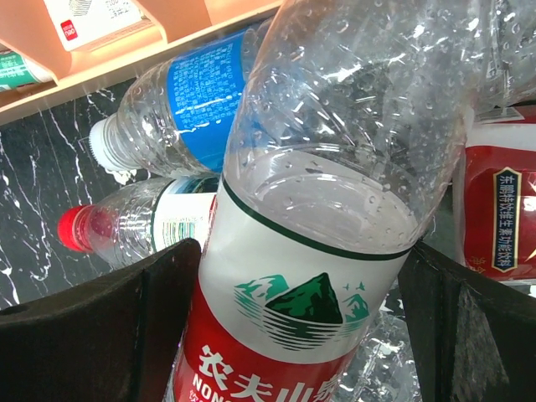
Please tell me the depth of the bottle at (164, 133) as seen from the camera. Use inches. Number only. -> 6.4
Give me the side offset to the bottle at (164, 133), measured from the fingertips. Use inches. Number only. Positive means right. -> -2.3
